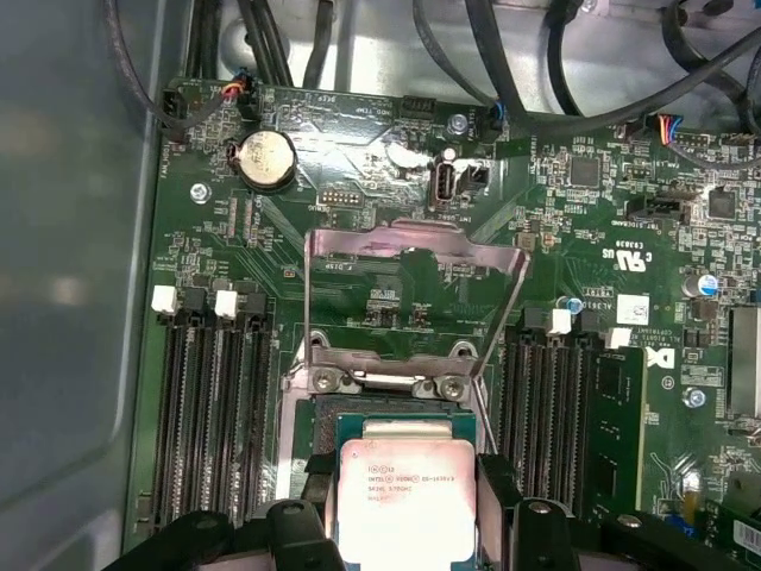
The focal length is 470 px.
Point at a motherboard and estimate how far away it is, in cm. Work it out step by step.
Location: (574, 270)
Endpoints: (145, 316), (753, 316)
Size in the image = 753 - 145 = 608 px
Actual size ≈ 23.0 cm
Distance = focal length * actual size / size in the image = 470 * 23.0 / 608 = 17.8 cm
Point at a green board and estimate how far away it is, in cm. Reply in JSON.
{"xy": [553, 199], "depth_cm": 18.4}
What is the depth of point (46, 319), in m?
0.120
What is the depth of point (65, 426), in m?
0.133
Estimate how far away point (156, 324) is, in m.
0.162
